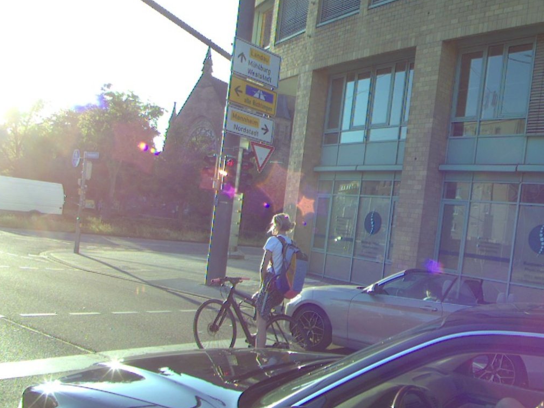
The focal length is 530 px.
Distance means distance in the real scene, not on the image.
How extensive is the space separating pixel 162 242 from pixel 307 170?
17.6m

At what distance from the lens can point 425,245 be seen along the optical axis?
14.0m

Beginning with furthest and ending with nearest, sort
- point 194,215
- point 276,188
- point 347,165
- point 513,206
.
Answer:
point 194,215 → point 276,188 → point 347,165 → point 513,206

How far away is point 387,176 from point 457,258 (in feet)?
11.4

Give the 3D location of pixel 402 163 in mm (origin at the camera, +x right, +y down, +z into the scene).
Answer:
(3932, -1186, 15689)

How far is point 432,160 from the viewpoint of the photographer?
1410 cm

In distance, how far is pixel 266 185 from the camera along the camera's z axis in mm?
65728

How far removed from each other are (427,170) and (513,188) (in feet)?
7.80

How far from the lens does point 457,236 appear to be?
45.6ft

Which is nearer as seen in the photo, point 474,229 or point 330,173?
point 474,229

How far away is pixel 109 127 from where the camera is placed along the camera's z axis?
51.7 meters

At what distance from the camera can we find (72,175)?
252 ft

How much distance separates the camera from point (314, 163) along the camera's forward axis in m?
18.8

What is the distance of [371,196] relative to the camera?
19.6 metres

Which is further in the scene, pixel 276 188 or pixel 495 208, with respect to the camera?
pixel 276 188

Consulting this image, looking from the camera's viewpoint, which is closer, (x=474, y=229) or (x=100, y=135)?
(x=474, y=229)

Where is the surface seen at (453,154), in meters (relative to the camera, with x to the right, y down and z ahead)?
(5.00, -1.33, 14.27)

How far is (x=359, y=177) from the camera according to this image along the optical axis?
17105mm

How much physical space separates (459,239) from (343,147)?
5635mm

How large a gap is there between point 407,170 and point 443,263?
8.81ft

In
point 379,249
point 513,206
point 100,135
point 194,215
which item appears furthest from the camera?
point 194,215

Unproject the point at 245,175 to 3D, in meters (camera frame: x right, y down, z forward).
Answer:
(-1.08, -1.21, 23.84)

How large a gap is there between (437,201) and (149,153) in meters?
52.3
